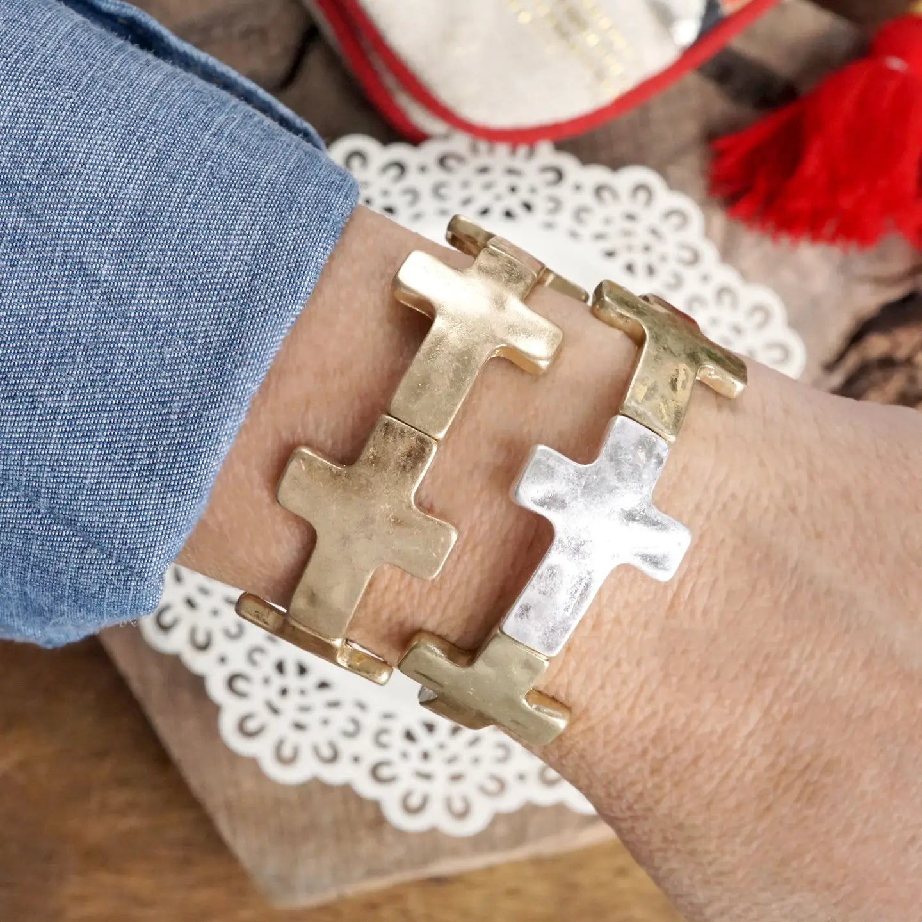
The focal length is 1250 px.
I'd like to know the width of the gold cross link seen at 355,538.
2.1 centimeters
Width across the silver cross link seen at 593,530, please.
2.2 centimeters
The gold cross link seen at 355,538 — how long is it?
3.0 centimeters
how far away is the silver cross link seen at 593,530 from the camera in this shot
15.2 centimeters
